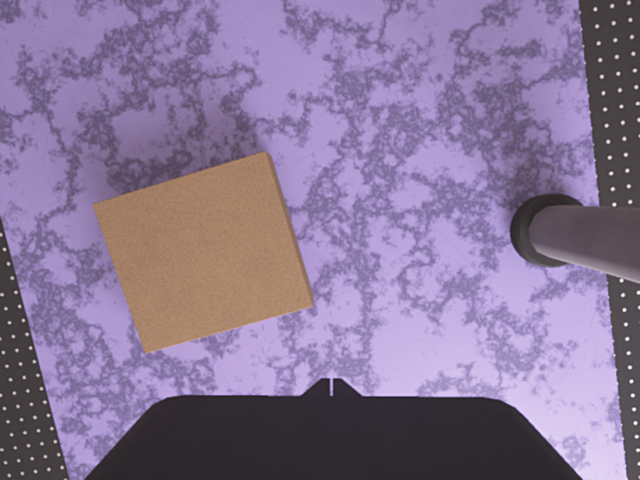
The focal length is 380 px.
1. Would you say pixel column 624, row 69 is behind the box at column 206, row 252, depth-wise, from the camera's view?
yes
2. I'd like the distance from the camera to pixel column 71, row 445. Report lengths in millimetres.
I'd say 526 mm.
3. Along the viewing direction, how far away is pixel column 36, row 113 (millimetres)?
Pixel column 36, row 113 sits about 479 mm away.
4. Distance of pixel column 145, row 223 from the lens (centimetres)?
The depth is 44.1 cm.
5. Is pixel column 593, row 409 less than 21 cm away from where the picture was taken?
no
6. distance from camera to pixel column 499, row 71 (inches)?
Around 18.1 in.
